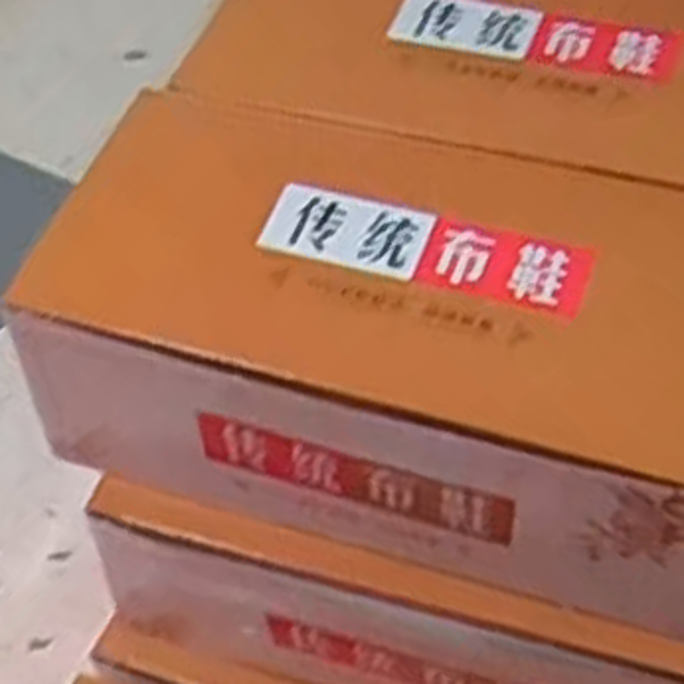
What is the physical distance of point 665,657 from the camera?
525 millimetres

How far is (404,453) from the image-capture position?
1.619 ft

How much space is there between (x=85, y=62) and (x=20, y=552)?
501mm

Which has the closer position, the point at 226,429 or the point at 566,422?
the point at 566,422

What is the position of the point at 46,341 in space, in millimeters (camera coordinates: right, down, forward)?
(-116, 0, 518)

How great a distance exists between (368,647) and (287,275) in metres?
0.171

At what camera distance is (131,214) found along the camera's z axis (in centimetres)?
55.7

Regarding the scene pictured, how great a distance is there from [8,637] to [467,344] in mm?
411

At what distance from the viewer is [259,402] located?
1.648 ft

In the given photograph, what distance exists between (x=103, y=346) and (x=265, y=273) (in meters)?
0.069

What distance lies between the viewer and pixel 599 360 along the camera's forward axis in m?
0.493

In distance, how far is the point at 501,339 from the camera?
19.54 inches

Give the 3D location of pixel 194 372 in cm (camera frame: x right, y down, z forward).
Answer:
(-5.6, 1.2, 50.3)

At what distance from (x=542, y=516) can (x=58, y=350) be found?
0.644ft

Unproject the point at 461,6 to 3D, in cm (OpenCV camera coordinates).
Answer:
(5.4, -15.4, 62.4)

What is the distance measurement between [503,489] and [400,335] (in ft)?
0.223

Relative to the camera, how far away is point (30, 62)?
115.6cm

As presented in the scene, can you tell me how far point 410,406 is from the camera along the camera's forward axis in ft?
1.586

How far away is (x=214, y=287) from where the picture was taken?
526mm
